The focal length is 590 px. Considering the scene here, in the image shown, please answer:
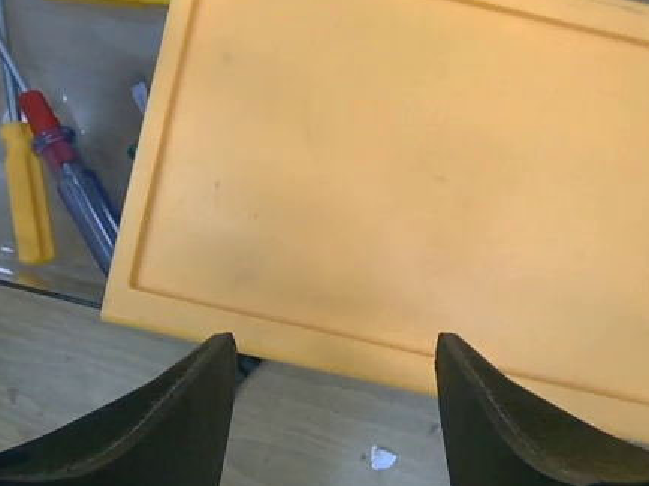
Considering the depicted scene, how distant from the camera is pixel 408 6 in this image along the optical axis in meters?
0.224

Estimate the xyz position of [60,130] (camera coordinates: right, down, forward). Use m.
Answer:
(-0.123, -0.052, 0.283)

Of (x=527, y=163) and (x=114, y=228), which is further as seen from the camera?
(x=114, y=228)

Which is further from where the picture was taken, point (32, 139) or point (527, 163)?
point (32, 139)

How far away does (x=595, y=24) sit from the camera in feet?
0.715

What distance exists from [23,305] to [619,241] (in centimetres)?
34.3

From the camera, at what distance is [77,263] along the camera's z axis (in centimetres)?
29.7

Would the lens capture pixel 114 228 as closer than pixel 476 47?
No

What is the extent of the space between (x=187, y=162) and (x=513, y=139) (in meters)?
0.124

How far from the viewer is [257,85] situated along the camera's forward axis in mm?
227

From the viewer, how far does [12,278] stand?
37.6 centimetres

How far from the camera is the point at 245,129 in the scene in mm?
226

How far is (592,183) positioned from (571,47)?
52 mm

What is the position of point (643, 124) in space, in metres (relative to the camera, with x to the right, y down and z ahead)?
(0.122, -0.045, 0.218)

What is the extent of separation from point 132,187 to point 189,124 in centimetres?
3.2

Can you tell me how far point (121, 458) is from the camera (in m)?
0.079

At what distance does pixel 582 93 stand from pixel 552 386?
11.2cm

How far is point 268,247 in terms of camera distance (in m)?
0.224

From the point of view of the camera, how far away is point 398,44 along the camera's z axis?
0.735 feet

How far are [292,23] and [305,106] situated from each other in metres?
0.032

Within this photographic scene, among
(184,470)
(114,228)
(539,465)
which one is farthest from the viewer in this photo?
(114,228)

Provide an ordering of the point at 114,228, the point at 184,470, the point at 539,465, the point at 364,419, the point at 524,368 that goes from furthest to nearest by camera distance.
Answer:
the point at 364,419 > the point at 114,228 > the point at 524,368 > the point at 184,470 > the point at 539,465

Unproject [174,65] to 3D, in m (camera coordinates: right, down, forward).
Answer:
(-0.056, -0.066, 0.226)
